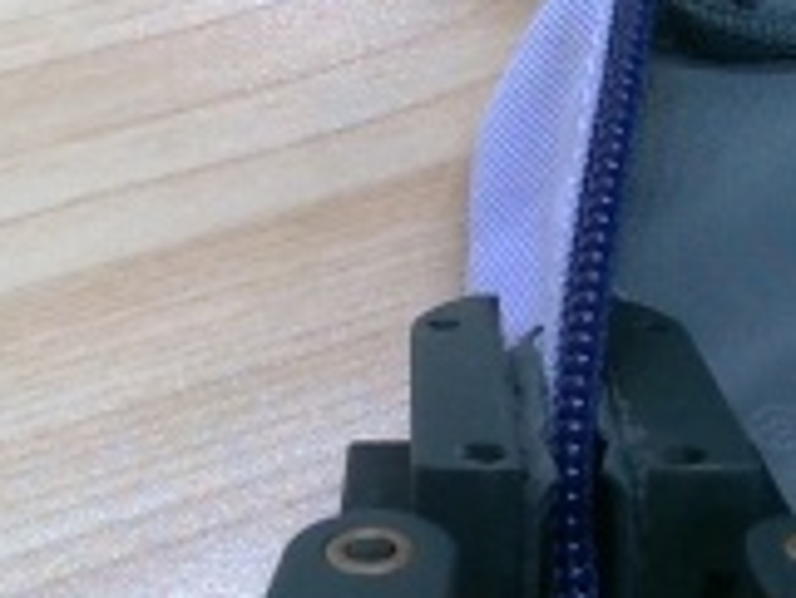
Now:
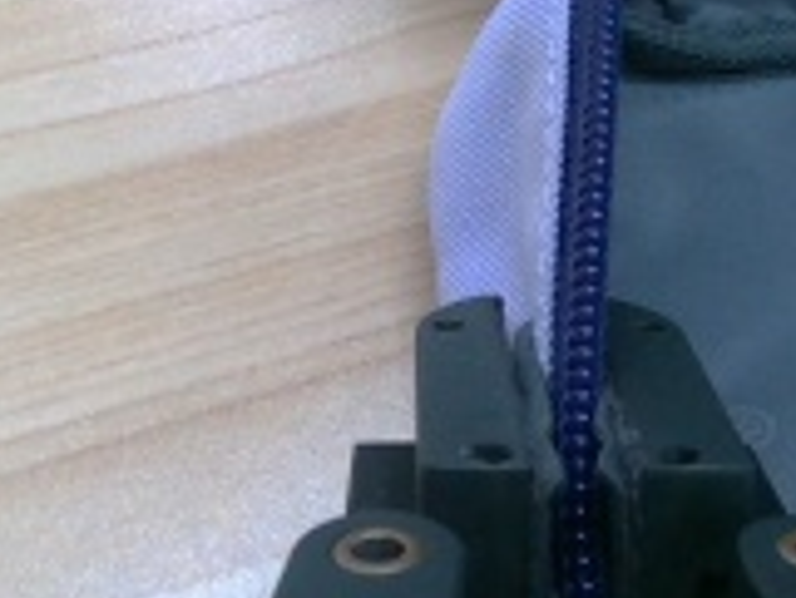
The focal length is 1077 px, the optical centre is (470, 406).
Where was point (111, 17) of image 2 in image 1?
[197, 66]
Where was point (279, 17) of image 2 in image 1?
[371, 61]
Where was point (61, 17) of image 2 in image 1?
[146, 67]
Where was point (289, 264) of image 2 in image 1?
[382, 335]
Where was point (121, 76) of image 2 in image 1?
[207, 130]
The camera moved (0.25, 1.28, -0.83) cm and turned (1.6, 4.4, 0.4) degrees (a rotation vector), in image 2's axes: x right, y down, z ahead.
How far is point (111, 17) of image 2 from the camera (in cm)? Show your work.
Same point in image 1: (197, 66)
Lens distortion: small
Without the rotation = (197, 66) rotated by (-1.6, -4.4, -0.4) degrees = (107, 94)
Disparity in y = 94 - 17 = 77 px
Pixels from centre = 94 - 406 = -312 px
Depth = (focal length * move down - pixels from centre * move ahead) / disparity = (1077 * 1.28 - (-312) * (-0.83)) / 77 = (1378.56 - 258.96) / 77 = 1119.6 / 77 = 14.5 cm
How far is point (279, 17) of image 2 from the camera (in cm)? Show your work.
Same point in image 1: (371, 61)
Lens distortion: small
Without the rotation = (371, 61) rotated by (-1.6, -4.4, -0.4) degrees = (286, 92)
Disparity in y = 92 - 17 = 75 px
Pixels from centre = 92 - 406 = -314 px
Depth = (focal length * move down - pixels from centre * move ahead) / disparity = (1077 * 1.28 - (-314) * (-0.83)) / 75 = (1378.56 - 260.62) / 75 = 1117.94 / 75 = 14.9 cm
